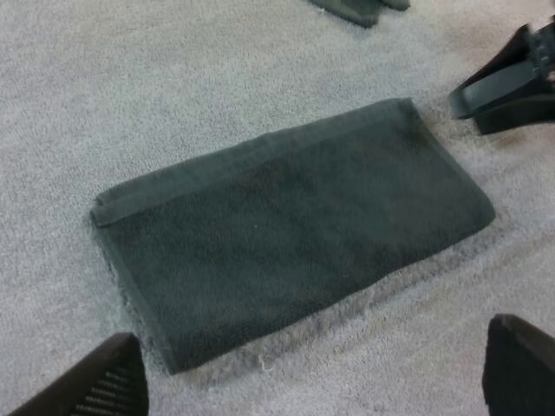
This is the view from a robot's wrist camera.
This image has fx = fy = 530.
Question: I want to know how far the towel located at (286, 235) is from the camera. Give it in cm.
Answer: ~38.0 cm

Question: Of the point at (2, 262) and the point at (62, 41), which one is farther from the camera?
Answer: The point at (62, 41)

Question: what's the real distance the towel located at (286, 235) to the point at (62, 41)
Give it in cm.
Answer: ~23.1 cm

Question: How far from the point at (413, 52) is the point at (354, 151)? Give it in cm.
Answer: ~14.2 cm

